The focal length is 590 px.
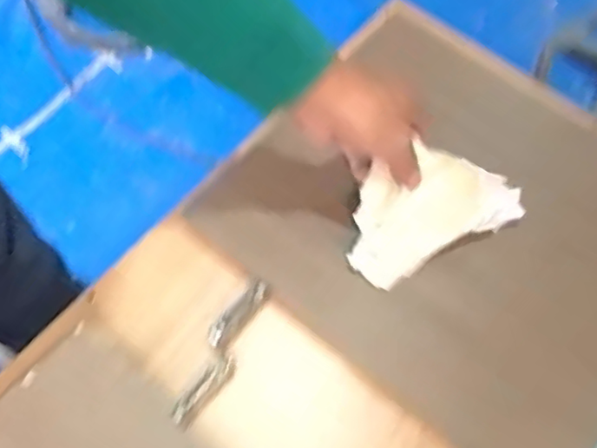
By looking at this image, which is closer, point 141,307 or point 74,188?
point 141,307

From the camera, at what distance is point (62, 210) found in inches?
51.92

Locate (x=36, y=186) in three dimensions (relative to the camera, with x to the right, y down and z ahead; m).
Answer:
(-0.587, -0.085, 1.325)

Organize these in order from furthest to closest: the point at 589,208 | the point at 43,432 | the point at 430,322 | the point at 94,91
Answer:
the point at 94,91 > the point at 589,208 > the point at 430,322 > the point at 43,432

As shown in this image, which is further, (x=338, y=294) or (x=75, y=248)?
(x=75, y=248)

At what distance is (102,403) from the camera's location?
49.9 cm

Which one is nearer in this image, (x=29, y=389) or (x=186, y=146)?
(x=29, y=389)

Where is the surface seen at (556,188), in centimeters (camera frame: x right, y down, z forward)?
(27.5, -3.7, 62.9)

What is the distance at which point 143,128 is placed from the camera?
1.404 metres

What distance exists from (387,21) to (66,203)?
891 millimetres

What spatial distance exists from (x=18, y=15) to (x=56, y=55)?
0.502 feet

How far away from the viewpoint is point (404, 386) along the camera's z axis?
1.784ft

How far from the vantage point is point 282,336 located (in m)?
0.599

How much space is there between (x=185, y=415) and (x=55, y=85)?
4.035 feet

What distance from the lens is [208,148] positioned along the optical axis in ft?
4.516

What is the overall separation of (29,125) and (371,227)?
1142 mm

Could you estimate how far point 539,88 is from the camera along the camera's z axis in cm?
68.6

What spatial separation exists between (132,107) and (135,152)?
4.66 inches

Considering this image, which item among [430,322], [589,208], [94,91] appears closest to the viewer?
[430,322]

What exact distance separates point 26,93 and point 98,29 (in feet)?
0.824

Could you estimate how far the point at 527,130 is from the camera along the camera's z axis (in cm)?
66.6

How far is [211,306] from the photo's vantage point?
0.561m

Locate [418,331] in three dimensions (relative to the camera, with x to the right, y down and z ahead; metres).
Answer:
(0.111, 0.099, 0.547)
